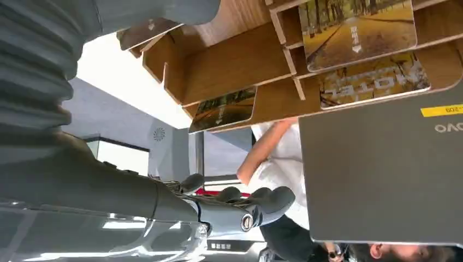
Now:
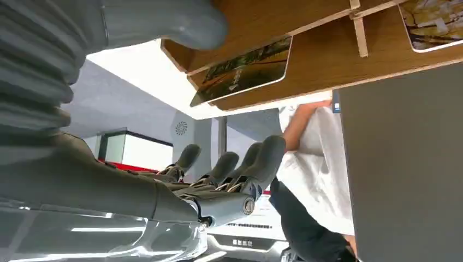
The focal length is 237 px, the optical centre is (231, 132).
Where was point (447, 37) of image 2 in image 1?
[336, 102]
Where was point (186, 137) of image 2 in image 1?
[164, 144]
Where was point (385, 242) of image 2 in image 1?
[329, 225]
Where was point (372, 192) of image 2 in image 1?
[321, 188]
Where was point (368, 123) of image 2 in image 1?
[319, 136]
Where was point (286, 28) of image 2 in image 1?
[252, 81]
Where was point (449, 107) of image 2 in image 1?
[374, 123]
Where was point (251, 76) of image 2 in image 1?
[230, 115]
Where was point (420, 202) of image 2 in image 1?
[353, 194]
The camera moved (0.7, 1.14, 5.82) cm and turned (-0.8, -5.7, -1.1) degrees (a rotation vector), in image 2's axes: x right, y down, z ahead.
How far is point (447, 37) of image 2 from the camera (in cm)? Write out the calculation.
Match in image 1: (336, 102)
Lens distortion: small
Corrected for the turn = (336, 102) rotated by (0.8, 5.7, 1.1) degrees = (366, 99)
Shift in x = 366 − 447 = -81 px
Pixels from centre = 366 − 231 = 135 px
Depth = (focal length × move right − pixels from centre × move ahead) ÷ shift = (237 × 0.7 − 135 × 5.82) ÷ (-81) = (165.9 − 785.7) ÷ (-81) = -619.8 ÷ (-81) = 7.7 cm
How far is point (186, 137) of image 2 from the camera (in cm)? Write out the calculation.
Match in image 1: (164, 144)
Lens distortion: small
Corrected for the turn = (164, 144) rotated by (0.8, 5.7, 1.1) degrees = (189, 139)
Shift in x = 189 − 186 = 3 px, too small to triangulate
Estimated depth ≈ 149.6 cm
